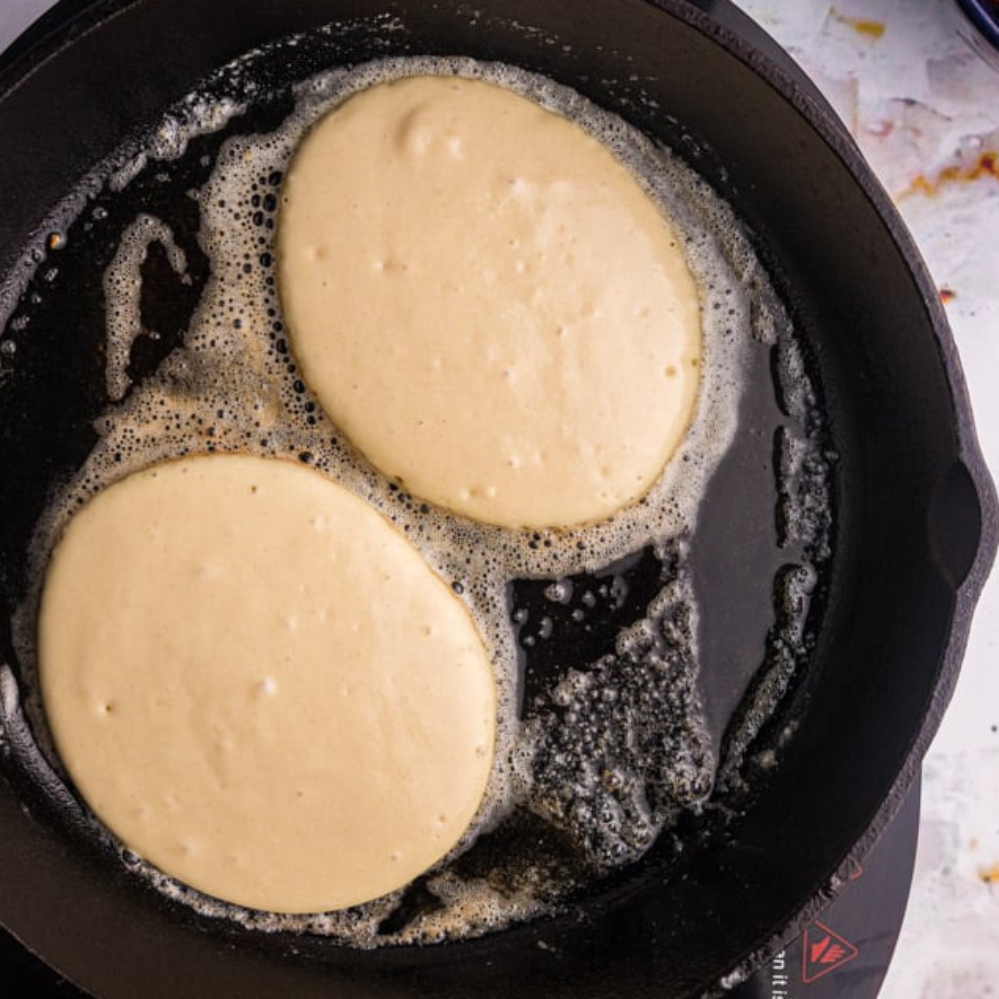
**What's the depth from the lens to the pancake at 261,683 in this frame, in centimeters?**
Looks like 50.3 cm.

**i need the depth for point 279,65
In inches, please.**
Roughly 20.5 in from the viewpoint.

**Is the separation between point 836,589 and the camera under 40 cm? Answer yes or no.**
No

